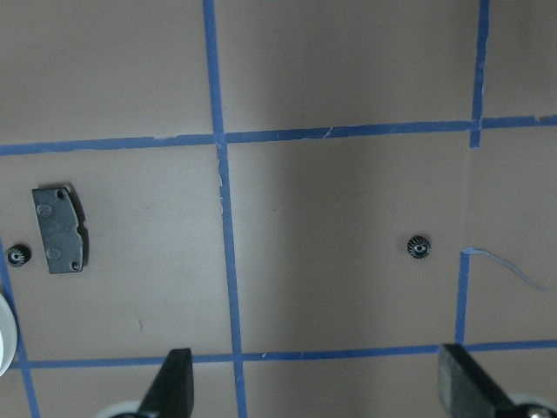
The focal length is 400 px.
- From the tips of the fingers, how far forward along the approach axis is the gear at 419,247?
- Still 25.0 cm.
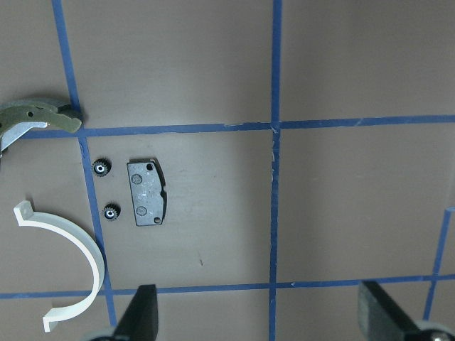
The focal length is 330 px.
- From the tips of the fingers, how far forward along the approach axis is the gear at 102,166?
- Still 25.6 cm.
